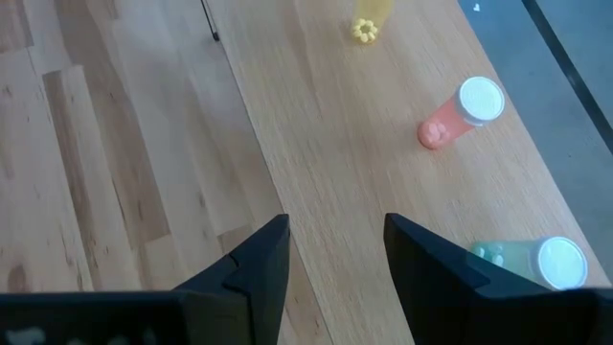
Input: Would a left-to-right scan of this photo reach the pink bottle at pixel (x=473, y=106) before the yellow bottle at pixel (x=371, y=13)?
Output: No
Input: If a caption for this image read 'the yellow bottle at pixel (x=371, y=13) is on the left, the pink bottle at pixel (x=473, y=106) is on the right', would the caption contain an error?
Output: No
